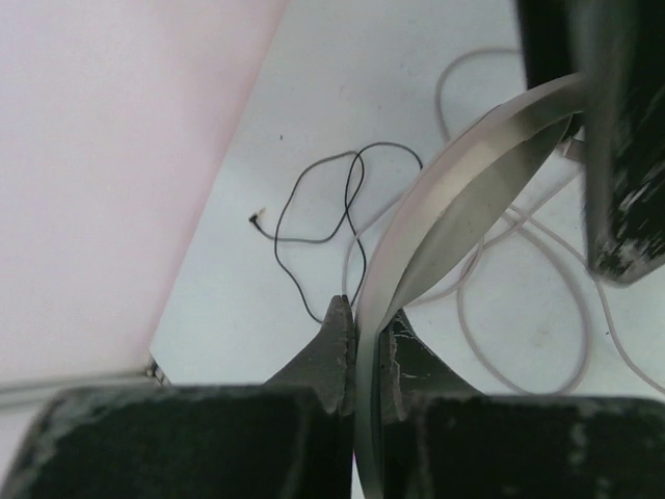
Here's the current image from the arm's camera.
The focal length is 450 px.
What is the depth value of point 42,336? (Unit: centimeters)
I'd say 67.9 cm.
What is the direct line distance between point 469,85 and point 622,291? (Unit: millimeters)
~255 mm
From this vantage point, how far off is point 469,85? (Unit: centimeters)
Depth: 45.9 cm.
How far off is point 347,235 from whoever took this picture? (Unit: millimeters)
Close to 544 mm.
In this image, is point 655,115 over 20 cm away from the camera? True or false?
false
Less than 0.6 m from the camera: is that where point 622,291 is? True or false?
true
